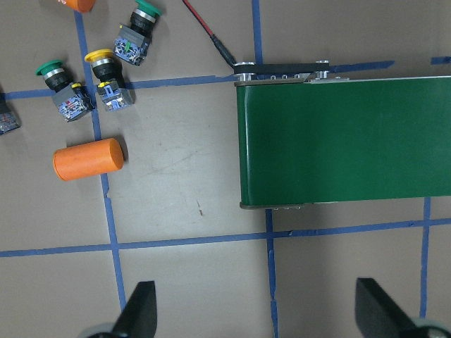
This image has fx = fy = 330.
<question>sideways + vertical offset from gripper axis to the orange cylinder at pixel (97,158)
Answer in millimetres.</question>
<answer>187 millimetres to the left and 42 millimetres up.</answer>
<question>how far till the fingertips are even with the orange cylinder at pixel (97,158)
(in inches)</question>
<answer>11.0 inches.</answer>
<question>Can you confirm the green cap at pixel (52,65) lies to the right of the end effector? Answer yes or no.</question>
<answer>No.</answer>
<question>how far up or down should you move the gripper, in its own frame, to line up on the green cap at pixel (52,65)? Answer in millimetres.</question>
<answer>163 millimetres up.</answer>
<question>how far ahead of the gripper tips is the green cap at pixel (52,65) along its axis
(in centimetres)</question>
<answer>28.3 centimetres.</answer>
